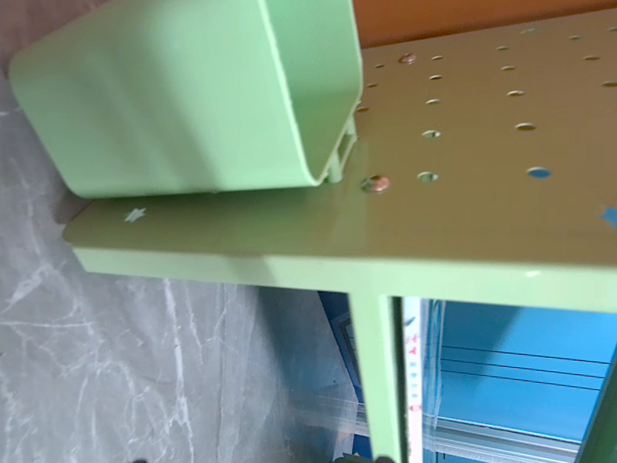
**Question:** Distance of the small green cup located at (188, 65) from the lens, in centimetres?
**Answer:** 10.2cm

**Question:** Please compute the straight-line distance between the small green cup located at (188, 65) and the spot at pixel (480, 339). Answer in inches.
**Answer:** 20.7in

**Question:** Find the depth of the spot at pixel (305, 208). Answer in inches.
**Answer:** 5.3in

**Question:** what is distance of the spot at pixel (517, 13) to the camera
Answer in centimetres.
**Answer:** 25.4cm

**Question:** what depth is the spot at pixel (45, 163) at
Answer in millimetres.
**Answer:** 147mm

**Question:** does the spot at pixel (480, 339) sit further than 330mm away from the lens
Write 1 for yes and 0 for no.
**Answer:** 1

